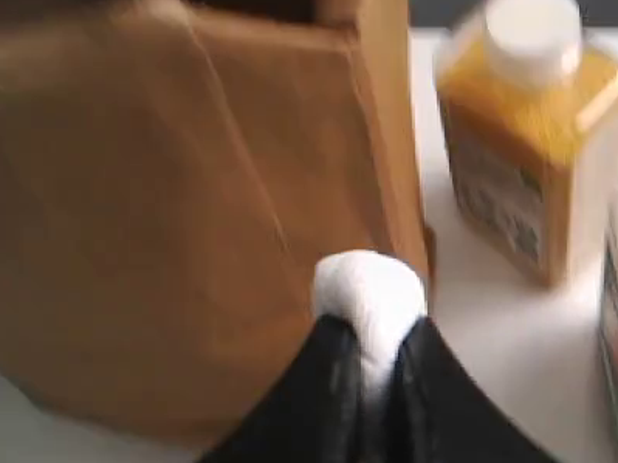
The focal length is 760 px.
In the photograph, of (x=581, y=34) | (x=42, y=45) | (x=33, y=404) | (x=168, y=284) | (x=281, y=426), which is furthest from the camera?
(x=33, y=404)

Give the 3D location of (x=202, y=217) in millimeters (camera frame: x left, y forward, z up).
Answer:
(33, 243, 4)

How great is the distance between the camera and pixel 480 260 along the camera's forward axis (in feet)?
1.414

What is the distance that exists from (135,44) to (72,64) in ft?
0.056

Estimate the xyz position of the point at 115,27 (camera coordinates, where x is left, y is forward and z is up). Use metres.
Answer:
(0.048, 0.194, 0.051)

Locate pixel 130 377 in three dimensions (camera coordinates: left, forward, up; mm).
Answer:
(73, 325, -60)

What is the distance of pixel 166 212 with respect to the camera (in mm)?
239

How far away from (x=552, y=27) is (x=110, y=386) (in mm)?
238

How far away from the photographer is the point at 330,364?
0.320 feet

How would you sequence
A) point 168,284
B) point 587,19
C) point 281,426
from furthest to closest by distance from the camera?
point 587,19 > point 168,284 > point 281,426

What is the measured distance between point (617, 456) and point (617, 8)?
545mm

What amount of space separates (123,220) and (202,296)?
0.046 metres

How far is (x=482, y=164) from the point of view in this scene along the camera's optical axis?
36.8 cm

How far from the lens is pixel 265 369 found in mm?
308

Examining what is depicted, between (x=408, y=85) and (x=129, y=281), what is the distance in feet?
0.437

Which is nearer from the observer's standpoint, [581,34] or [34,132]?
[34,132]

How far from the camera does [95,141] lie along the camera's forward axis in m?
0.215

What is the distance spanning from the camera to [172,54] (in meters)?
0.200

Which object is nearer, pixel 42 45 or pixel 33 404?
pixel 42 45

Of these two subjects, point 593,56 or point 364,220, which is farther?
point 593,56

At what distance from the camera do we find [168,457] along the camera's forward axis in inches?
16.68

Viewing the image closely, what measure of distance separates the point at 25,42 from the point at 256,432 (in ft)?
0.493

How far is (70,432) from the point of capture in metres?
0.445
